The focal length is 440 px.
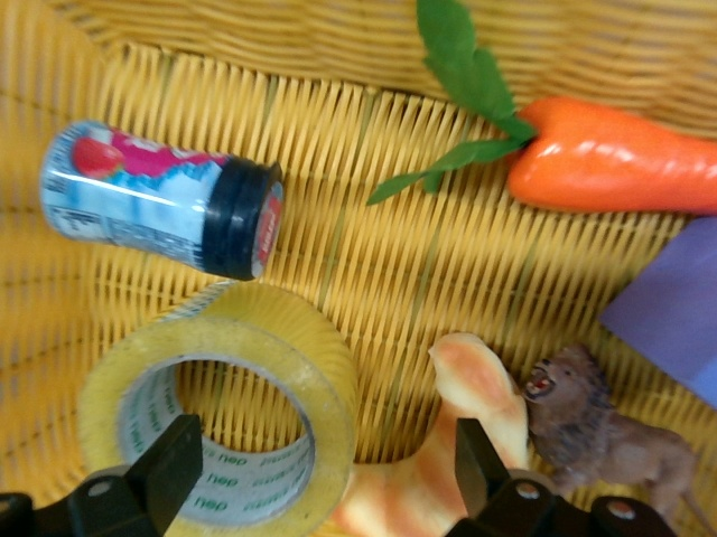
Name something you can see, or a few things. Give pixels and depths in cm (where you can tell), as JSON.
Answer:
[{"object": "toy lion", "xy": [599, 431], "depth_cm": 18.4}, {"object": "tape", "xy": [224, 420], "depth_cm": 22.9}, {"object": "striped croissant toy", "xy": [477, 415]}]

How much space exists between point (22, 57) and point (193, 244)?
98 mm

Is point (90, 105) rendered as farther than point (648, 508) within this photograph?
Yes

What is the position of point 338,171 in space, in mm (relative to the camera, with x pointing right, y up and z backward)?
(-10, 44, -194)

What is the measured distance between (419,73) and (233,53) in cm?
7.5

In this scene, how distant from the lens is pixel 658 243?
191mm

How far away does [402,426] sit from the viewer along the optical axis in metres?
0.22

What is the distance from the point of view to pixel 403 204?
0.632 feet

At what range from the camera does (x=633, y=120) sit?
15.6cm

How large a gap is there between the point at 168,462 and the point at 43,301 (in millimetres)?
123

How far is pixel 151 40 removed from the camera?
176 millimetres

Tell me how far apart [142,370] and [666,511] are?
0.23 m

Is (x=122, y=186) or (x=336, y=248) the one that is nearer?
(x=122, y=186)

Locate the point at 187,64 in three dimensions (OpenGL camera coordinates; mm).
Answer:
(-74, 88, -184)

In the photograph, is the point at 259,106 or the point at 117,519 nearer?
the point at 117,519

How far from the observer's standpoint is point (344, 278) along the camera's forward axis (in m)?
0.20

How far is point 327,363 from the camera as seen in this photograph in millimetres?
178

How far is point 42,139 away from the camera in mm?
177
